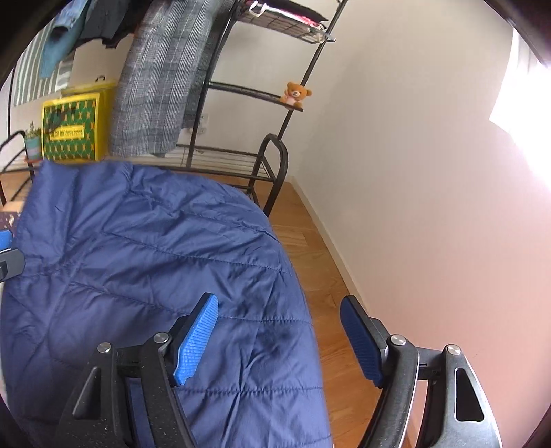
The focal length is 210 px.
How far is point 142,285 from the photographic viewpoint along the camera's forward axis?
0.135m

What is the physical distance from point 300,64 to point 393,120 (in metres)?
0.588

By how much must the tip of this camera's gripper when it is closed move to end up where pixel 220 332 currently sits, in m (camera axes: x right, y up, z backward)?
(-0.043, -0.034, -0.013)

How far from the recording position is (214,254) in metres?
0.186

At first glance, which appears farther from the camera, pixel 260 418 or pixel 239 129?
pixel 239 129

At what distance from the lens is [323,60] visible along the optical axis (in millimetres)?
861

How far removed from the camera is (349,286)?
88.5 cm

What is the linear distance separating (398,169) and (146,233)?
2.643ft

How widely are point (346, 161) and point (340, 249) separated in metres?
0.427

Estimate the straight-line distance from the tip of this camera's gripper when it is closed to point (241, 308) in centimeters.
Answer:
5.1

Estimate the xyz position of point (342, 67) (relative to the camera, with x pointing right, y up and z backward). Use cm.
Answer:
(39.0, 101.2, -92.1)

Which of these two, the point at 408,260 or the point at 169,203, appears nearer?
the point at 169,203

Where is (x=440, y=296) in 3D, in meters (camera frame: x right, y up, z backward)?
(0.504, -0.182, -0.491)

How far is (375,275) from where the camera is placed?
76.2cm

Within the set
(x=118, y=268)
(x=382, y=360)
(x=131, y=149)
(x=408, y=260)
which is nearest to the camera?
(x=382, y=360)

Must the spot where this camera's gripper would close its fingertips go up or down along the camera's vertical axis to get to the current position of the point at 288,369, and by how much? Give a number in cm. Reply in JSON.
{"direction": "down", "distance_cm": 6.6}

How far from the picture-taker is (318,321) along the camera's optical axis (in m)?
0.735

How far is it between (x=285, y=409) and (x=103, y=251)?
0.603ft

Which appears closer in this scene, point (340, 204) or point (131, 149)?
point (131, 149)

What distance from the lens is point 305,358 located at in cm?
15.3

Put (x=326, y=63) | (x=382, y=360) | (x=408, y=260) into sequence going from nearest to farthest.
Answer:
(x=382, y=360)
(x=408, y=260)
(x=326, y=63)

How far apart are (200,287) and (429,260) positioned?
2.206 ft

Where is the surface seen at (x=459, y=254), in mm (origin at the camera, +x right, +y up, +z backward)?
(533, -50, -448)

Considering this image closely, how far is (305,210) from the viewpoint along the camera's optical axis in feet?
4.064

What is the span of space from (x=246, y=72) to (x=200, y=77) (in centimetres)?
43.9

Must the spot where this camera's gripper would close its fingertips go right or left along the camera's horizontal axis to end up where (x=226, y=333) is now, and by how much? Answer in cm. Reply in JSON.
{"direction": "left", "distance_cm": 3.9}

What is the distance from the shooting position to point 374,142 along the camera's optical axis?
77.7 cm
